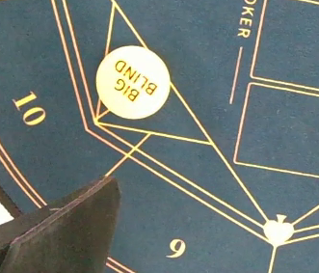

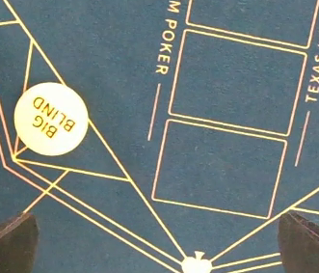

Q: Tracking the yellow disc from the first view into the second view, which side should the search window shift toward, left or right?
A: Left.
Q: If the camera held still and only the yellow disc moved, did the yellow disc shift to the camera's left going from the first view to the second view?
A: Yes.
